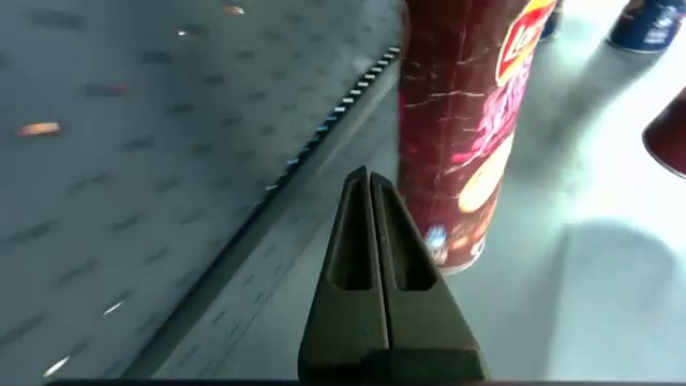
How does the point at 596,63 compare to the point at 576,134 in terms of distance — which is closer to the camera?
the point at 576,134

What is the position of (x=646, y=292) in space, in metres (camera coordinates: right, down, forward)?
(0.185, 0.057, 0.215)

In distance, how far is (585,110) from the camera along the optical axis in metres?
0.344

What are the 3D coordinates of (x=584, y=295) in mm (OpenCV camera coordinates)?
(150, 60, 218)

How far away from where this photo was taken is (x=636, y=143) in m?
0.306

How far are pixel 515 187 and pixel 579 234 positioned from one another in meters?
0.058

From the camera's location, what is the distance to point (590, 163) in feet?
0.969

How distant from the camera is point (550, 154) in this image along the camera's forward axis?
30.7 cm

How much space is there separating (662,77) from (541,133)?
16.6 cm

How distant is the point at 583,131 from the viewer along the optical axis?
32.4cm

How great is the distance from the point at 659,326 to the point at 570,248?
0.061m

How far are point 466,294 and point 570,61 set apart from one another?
34.0 cm

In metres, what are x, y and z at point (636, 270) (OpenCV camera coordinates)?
(0.188, 0.046, 0.225)

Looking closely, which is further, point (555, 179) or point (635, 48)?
point (635, 48)

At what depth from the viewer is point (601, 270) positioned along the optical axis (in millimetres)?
228

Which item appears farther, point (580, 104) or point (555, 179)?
point (580, 104)

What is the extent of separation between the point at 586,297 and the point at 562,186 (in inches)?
3.89

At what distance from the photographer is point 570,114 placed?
0.342 m

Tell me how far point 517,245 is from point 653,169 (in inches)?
5.57

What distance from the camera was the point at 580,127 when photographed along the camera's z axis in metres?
0.328

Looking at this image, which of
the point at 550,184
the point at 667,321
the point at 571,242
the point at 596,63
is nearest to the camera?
the point at 667,321

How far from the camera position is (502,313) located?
216 millimetres

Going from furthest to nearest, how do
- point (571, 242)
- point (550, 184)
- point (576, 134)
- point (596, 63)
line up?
point (596, 63), point (576, 134), point (550, 184), point (571, 242)
